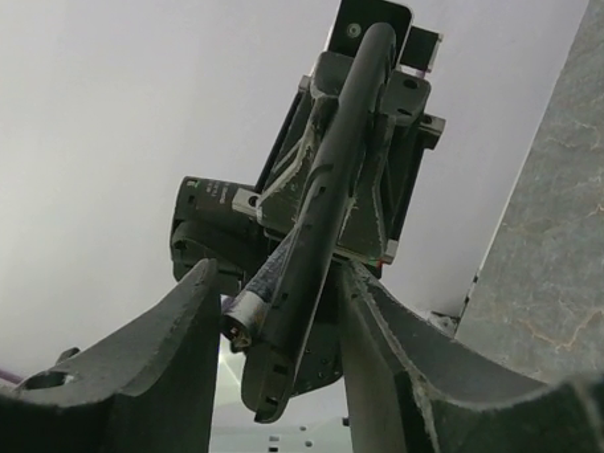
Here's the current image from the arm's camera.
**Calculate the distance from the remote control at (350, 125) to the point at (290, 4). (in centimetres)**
54.9cm.

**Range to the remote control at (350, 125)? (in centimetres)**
17.6cm.

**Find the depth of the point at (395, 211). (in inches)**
10.2in.

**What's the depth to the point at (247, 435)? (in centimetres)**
48.9cm.

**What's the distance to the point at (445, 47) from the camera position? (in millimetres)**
694mm.

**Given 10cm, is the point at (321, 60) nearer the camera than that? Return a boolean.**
False

